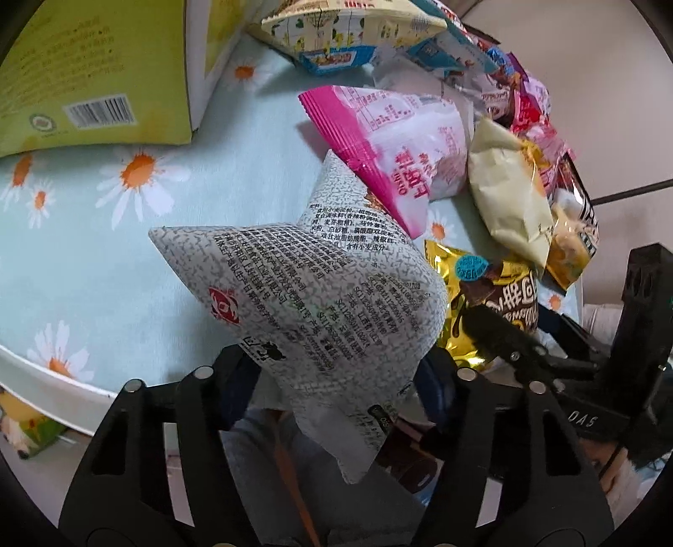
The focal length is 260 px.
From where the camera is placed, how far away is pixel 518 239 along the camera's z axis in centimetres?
13.3

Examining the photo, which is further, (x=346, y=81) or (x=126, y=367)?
(x=346, y=81)

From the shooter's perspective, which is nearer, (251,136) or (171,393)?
(171,393)

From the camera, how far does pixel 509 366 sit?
0.303ft

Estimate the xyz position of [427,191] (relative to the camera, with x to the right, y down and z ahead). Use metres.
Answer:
(0.047, -0.036, 0.124)

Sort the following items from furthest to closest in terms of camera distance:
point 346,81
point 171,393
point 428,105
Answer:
1. point 346,81
2. point 428,105
3. point 171,393

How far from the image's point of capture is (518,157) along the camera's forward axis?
12.3 cm

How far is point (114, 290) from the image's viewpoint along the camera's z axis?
0.093m

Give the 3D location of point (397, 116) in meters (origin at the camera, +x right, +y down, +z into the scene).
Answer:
(0.031, -0.073, 0.115)

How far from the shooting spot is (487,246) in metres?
0.177

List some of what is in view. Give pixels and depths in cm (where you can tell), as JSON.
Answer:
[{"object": "green box", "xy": [97, 72]}, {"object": "pink-and-white packet", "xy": [404, 147], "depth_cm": 11.6}, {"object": "daisy cloth", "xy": [105, 261]}, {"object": "grey packet", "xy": [311, 290]}]

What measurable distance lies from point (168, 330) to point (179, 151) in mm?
94

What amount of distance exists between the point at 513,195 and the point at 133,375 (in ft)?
0.755

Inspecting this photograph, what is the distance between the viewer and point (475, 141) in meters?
0.135

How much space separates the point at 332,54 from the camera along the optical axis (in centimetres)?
13.0

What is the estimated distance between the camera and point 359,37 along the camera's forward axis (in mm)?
119

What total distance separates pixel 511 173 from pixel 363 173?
3.74 inches

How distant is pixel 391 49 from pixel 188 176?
0.160 m
